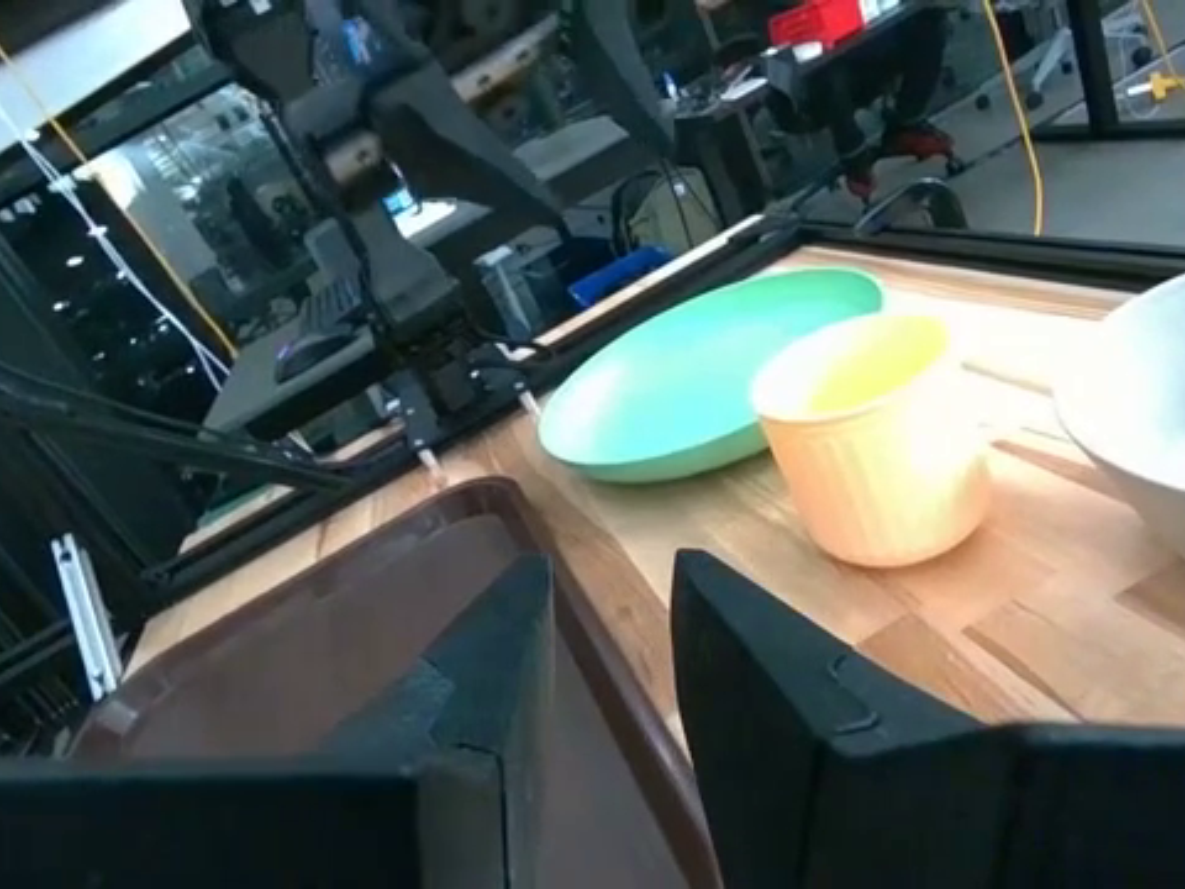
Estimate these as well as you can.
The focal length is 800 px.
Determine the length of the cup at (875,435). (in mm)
114 millimetres
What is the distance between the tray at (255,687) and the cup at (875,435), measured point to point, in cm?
42.9 centimetres
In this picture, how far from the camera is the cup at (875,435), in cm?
31.7 centimetres
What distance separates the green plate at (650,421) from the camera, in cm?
60.2 centimetres
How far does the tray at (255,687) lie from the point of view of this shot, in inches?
21.3 inches
